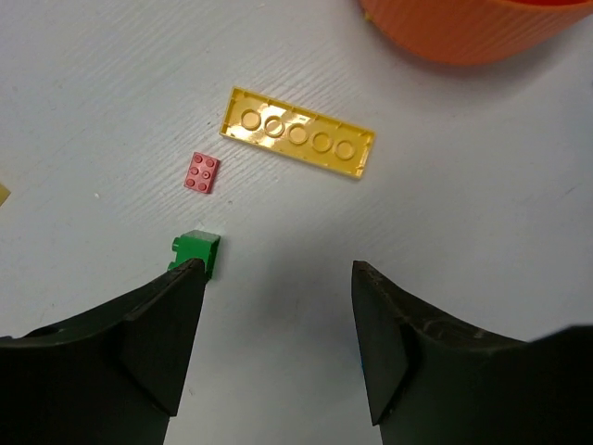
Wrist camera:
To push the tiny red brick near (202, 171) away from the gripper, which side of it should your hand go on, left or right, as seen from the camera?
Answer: Right
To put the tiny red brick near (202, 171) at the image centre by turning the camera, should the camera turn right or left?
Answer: Left
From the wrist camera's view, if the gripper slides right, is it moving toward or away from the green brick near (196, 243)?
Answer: Away from
